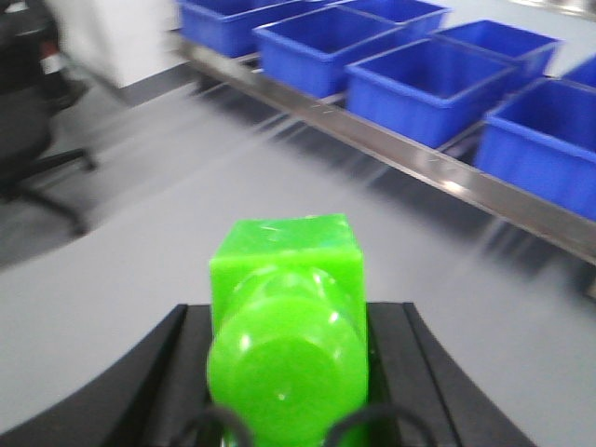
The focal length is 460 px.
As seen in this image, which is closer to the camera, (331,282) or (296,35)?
(331,282)

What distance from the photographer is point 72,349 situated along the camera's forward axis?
1.350 m

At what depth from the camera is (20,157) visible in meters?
1.395

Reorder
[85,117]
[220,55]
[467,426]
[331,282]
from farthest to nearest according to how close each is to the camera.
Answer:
[85,117] → [220,55] → [331,282] → [467,426]

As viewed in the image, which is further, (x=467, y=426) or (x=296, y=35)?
(x=296, y=35)

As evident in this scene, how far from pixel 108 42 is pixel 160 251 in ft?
3.435

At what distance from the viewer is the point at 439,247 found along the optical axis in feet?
5.114

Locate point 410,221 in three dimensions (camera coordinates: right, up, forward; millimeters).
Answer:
(445, -63, 1653)

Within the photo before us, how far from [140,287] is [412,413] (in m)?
1.524

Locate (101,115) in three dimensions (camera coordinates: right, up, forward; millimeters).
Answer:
(-915, 435, 2309)

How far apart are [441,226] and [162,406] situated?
64.64 inches

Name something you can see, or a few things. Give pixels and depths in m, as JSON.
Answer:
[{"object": "bright green plastic block", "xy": [284, 265], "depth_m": 0.099}]

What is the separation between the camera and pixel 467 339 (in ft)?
4.271

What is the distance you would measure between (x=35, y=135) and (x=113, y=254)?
1.509 ft

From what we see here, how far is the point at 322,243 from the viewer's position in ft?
0.344

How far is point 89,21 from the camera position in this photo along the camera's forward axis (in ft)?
6.826

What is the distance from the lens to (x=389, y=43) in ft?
4.539

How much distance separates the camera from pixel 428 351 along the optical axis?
0.094 meters
